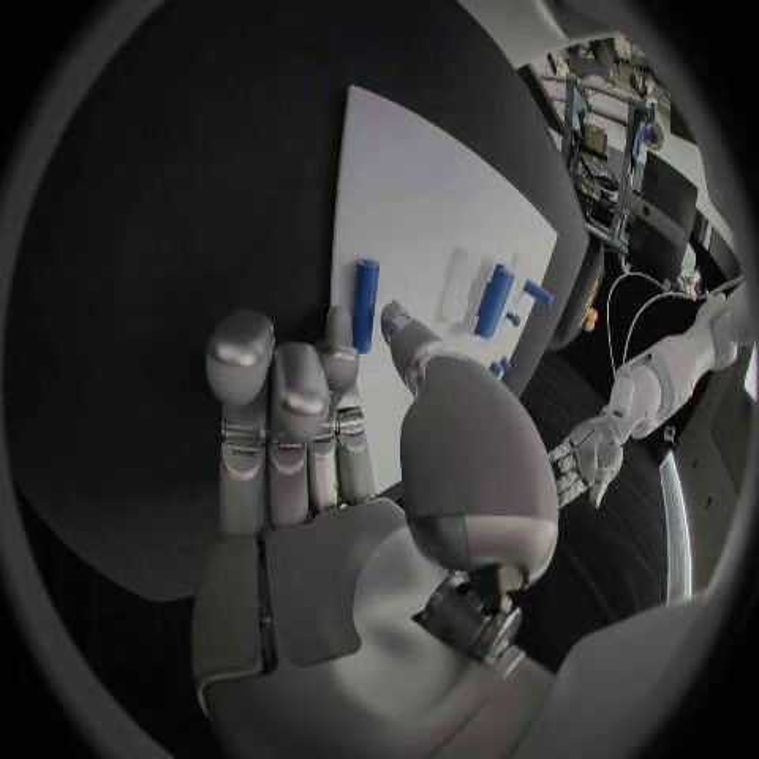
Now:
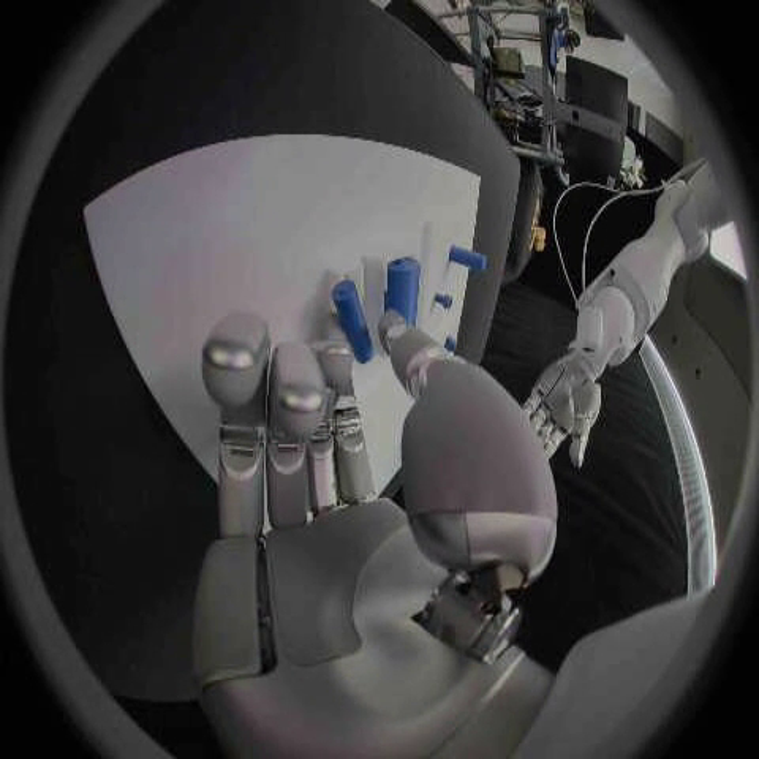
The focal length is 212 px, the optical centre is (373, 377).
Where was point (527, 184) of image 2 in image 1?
[591, 261]
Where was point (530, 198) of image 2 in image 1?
[590, 275]
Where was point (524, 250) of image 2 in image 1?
[574, 325]
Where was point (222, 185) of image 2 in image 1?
[427, 143]
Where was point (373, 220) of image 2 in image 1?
[491, 226]
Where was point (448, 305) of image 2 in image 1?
[516, 324]
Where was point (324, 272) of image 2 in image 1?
[457, 242]
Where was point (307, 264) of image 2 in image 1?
[451, 229]
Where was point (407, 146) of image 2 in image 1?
[519, 186]
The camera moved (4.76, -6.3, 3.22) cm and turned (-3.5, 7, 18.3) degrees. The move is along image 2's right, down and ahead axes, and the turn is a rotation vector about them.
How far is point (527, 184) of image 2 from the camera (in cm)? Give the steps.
In image 1: (591, 261)
Lens distortion: too large to triangulate
Depth ≈ 78.7 cm
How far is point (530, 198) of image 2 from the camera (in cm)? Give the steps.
In image 1: (590, 275)
Lens distortion: too large to triangulate
Depth ≈ 83.0 cm
